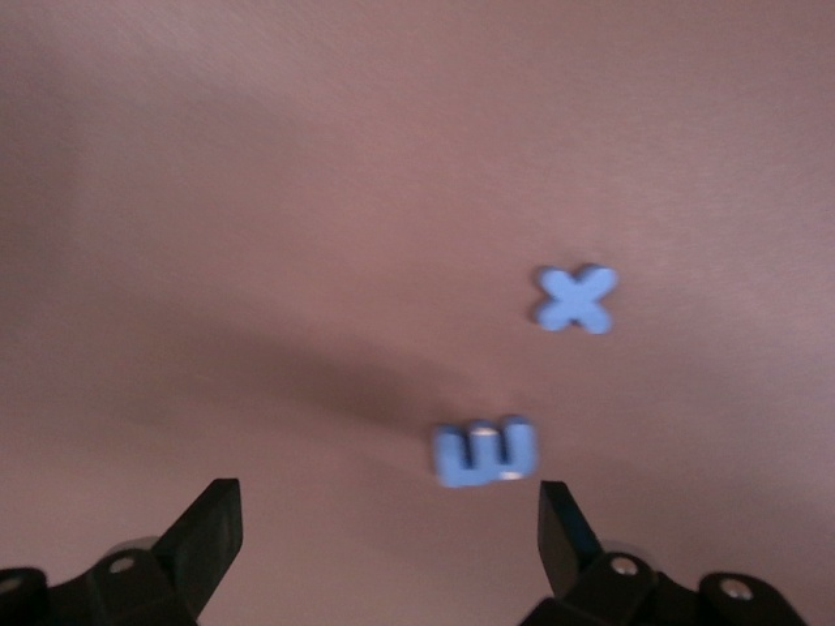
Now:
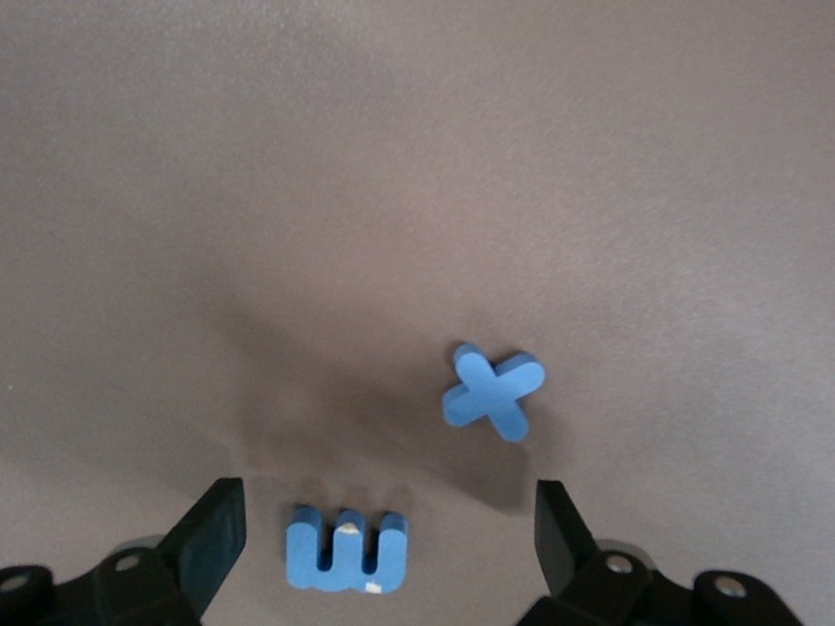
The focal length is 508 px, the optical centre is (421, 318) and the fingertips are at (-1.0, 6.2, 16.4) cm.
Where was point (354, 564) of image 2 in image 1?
[493, 459]
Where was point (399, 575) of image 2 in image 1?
[531, 460]
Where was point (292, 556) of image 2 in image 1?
[441, 463]
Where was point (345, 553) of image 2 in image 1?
[483, 452]
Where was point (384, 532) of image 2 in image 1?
[510, 430]
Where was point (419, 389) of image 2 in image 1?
[515, 308]
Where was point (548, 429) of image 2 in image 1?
[626, 320]
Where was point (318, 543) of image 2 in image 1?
[460, 448]
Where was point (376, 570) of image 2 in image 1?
[512, 461]
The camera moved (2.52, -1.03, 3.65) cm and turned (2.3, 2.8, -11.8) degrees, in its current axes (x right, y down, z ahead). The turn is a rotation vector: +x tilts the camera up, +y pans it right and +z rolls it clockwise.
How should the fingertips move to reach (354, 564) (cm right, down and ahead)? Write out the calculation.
Same point in image 1: (493, 459)
Lens distortion: small
Without the rotation = (493, 459) rotated by (-2.3, -2.8, 11.8) degrees = (436, 490)
Shift in x = 436 - 354 = 82 px
Pixels from centre = 436 - 421 = 15 px
Depth = (focal length · move right - pixels from centre · move ahead) / shift = (508 · 2.52 - 15 · 3.65) / 82 = (1280.16 - 54.75) / 82 = 1225.41 / 82 = 14.9 cm
Right of the camera = (x - centre x) · depth / focal length = (354 - 421) · 14.9 / 508 = -2.0 cm
Down from the camera = (y - centre y) · depth / focal length = (564 - 318) · 14.9 / 508 = 7.2 cm
From the fingertips = (right, down, depth) - fingertips = (-2.0, 7.2, 14.9) - (-1.0, 6.2, 16.4) = (-1.0, 1.0, -1.5) cm
Would closing now pinch that exact spot? yes
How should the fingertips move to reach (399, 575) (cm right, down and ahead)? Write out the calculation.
Same point in image 1: (531, 460)
Lens distortion: small
Without the rotation = (531, 460) rotated by (-2.3, -2.8, 11.8) degrees = (473, 498)
Shift in y = 498 - 575 = -77 px
Pixels from centre = 498 - 318 = 180 px
Depth = (focal length · move down - pixels from centre · move ahead) / shift = (508 · (-1.03) - 180 · 3.65) / (-77) = (-523.24 - 657) / (-77) = -1180.24 / (-77) = 15.3 cm
Right of the camera = (x - centre x) · depth / focal length = (399 - 421) · 15.3 / 508 = -0.7 cm
Down from the camera = (y - centre y) · depth / focal length = (575 - 318) · 15.3 / 508 = 7.7 cm
From the fingertips = (right, down, depth) - fingertips = (-0.7, 7.7, 15.3) - (-1.0, 6.2, 16.4) = (0.3, 1.5, -1.1) cm
Would closing now pinch that exact spot? maybe
